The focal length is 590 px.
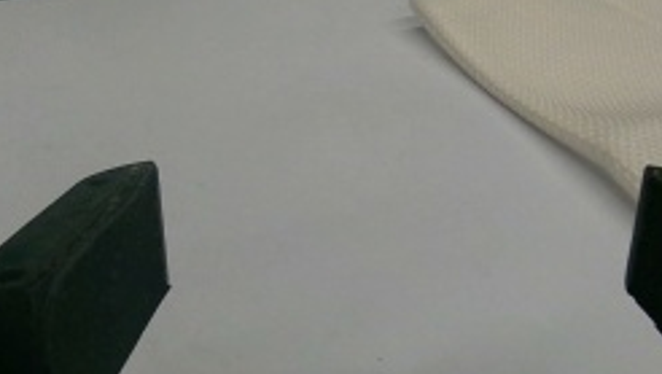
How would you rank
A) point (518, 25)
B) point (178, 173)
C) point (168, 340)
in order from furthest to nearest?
point (518, 25) > point (178, 173) > point (168, 340)

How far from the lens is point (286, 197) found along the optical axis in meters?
0.259

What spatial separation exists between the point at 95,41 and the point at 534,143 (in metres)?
0.261

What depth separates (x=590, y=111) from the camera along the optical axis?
0.298m

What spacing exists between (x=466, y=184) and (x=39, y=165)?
0.648ft

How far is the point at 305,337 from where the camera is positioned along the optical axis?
210 mm

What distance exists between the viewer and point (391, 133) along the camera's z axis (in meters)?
0.291

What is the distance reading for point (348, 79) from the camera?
325mm

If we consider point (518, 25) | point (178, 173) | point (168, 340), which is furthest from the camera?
point (518, 25)

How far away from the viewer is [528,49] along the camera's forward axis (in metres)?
0.342

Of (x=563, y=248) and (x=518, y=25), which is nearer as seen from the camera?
(x=563, y=248)

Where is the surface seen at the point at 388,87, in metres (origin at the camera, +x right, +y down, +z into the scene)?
(0.032, -0.055, 0.319)

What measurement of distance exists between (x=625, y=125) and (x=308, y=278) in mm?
181

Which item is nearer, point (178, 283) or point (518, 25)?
point (178, 283)

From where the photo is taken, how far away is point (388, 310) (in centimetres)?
21.7

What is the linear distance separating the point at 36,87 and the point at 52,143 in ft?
0.182

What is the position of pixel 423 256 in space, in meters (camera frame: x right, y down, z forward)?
(0.037, 0.028, 0.235)

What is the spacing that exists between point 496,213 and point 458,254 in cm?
3.0

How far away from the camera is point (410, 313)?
21.7 cm

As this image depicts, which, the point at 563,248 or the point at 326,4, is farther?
the point at 326,4

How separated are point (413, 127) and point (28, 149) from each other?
18.7cm

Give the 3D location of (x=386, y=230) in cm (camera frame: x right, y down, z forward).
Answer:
(2.3, 1.8, 24.5)

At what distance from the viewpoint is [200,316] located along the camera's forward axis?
21.6 centimetres
